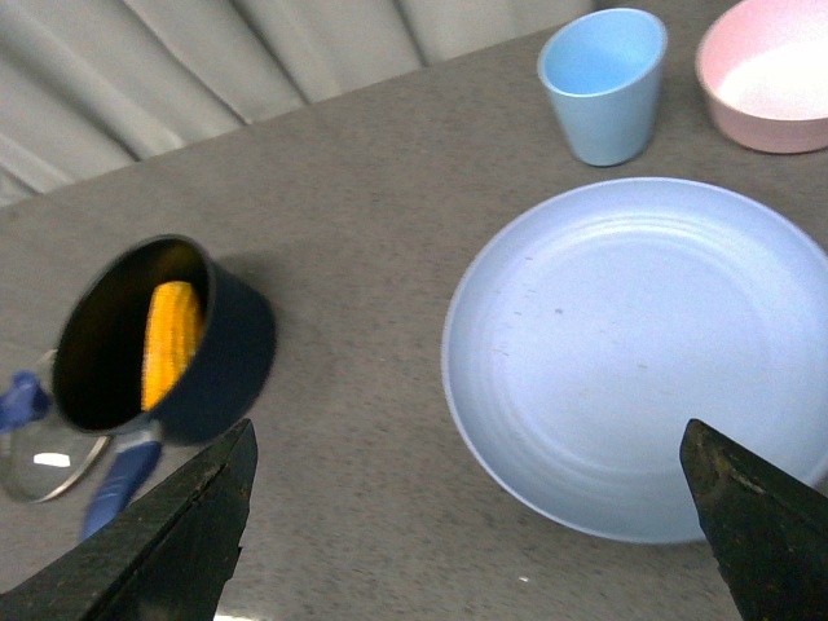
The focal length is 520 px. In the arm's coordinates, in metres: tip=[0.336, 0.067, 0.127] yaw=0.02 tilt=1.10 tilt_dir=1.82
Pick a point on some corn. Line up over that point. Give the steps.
Corn: at (174, 317)
Going straight down, the gripper lands at: (598, 550)
Error right in the picture ≈ -0.324 m
Error up in the picture ≈ 0.195 m
Picture right, in the arm's axes = (cos(yaw), sin(yaw)) = (cos(0.02), sin(0.02)) = (1.000, 0.020)
Picture up, in the arm's axes = (-sin(yaw), cos(yaw)) = (-0.020, 1.000)
Move = error right × picture right + error up × picture up = -0.324 × (1.000, 0.020) + 0.195 × (-0.020, 1.000) = (-0.328, 0.189) m
New position = tip + move = (0.336, 0.067) + (-0.328, 0.189) = (0.008, 0.256) m
Distance to move = √((-0.328)² + 0.189²) = 0.379 m
Lined up already (within 0.02 m)? 0.379 ≥ 0.02, so no
